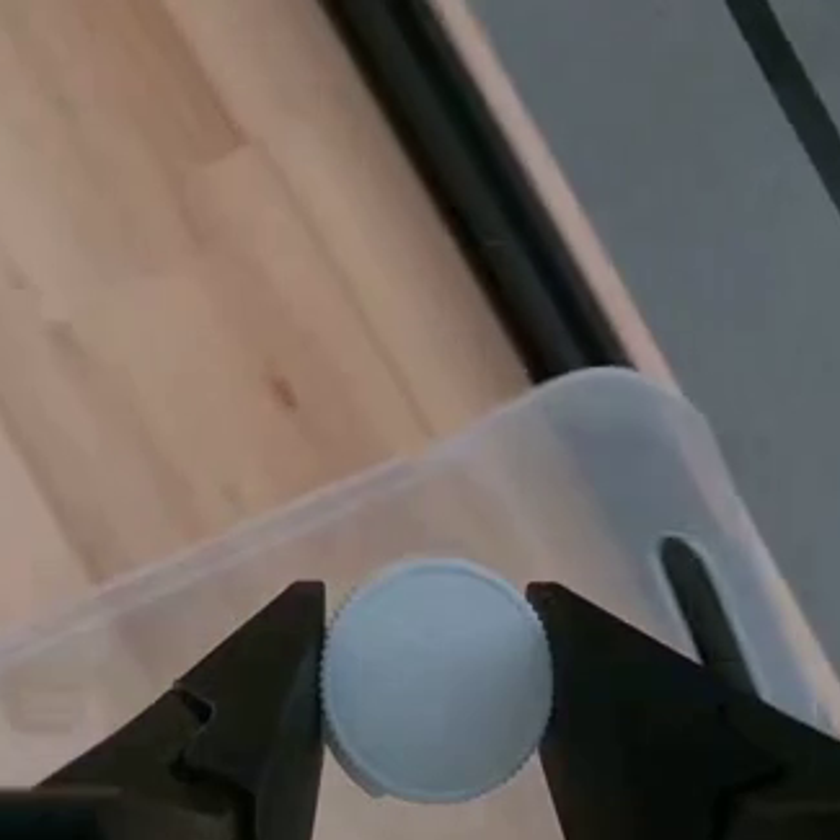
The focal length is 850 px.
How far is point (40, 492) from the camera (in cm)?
21.3
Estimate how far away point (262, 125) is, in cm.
23.2
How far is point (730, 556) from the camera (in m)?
0.180
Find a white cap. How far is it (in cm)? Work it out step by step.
Pixel: (432, 655)
Endpoints: (436, 559), (436, 799)
Size in the image = 799 − 559 = 240 px
Actual size ≈ 2.7 cm
Distance = focal length × actual size ÷ size in the image = 850 × 2.7 ÷ 240 = 9.6 cm
